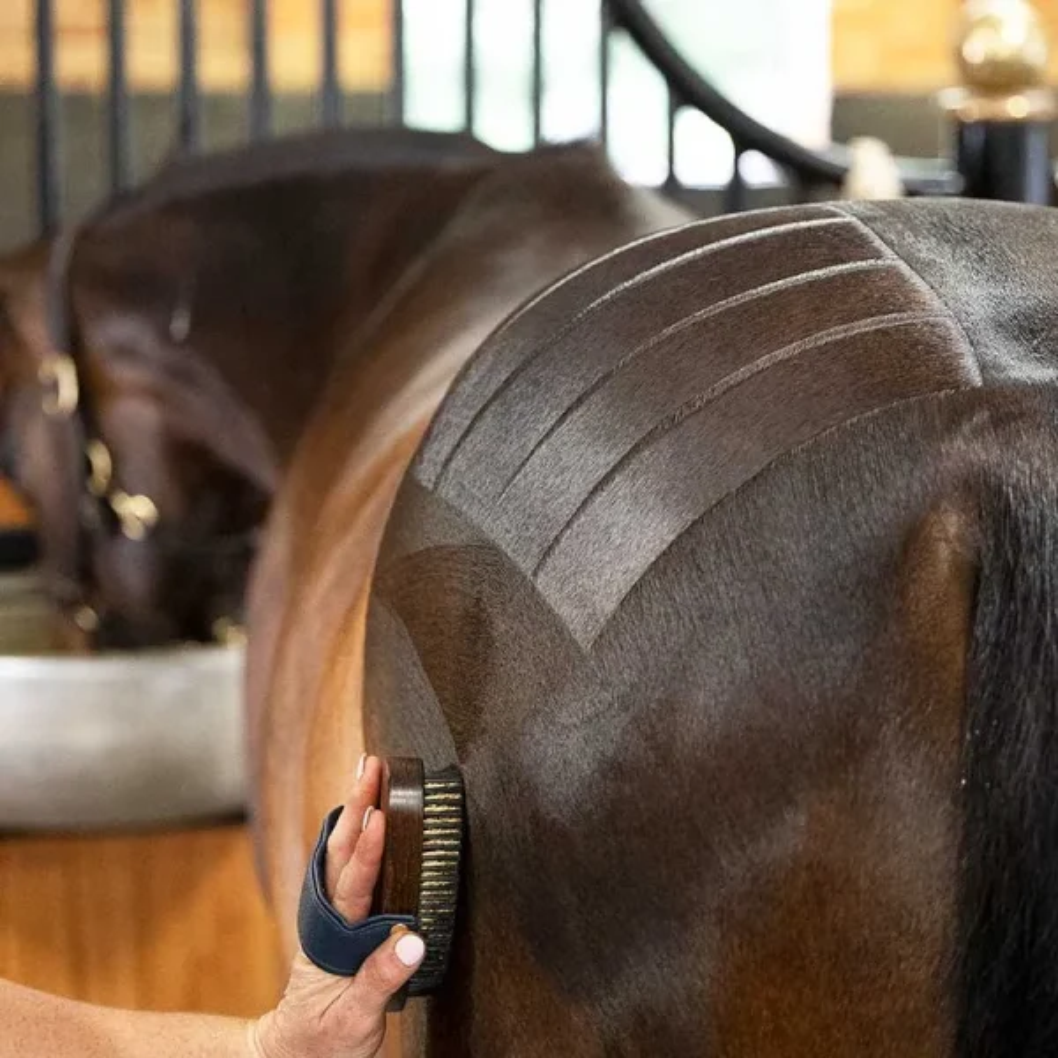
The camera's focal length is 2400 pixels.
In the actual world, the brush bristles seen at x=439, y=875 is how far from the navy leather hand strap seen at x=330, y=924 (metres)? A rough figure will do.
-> 0.1 m
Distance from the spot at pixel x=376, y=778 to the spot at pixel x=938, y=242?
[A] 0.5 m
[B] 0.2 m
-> A
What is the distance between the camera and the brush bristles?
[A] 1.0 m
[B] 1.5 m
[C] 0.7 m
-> B
